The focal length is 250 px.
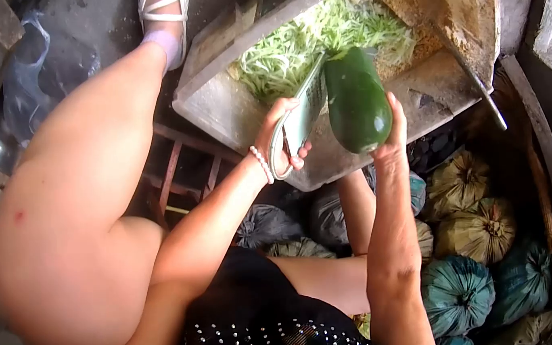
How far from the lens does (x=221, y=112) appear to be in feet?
1.190

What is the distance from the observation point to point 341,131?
359 millimetres

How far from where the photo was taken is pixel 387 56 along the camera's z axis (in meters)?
0.453

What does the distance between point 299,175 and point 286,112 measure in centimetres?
21.9

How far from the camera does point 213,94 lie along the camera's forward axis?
36.4cm

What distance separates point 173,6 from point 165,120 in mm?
300

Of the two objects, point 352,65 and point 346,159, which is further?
point 346,159

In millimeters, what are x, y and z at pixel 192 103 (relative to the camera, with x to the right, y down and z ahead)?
(-114, -91, 316)

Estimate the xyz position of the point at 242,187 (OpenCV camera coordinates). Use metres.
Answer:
(-0.042, 0.020, 0.315)

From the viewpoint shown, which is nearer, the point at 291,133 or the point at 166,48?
the point at 166,48

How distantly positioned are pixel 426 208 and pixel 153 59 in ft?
3.486

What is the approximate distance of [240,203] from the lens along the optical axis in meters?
0.316

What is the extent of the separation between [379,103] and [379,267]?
0.789ft

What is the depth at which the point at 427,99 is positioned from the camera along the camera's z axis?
1.433 feet

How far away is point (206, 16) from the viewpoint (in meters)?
0.352

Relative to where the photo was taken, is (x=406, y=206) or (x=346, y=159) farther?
(x=346, y=159)

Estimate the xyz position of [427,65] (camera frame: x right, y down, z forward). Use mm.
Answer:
(353, -240, 460)

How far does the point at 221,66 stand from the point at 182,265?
0.736 feet

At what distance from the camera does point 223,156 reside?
24.33 inches

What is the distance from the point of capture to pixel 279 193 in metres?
0.957

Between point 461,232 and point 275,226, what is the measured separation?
70.6 cm
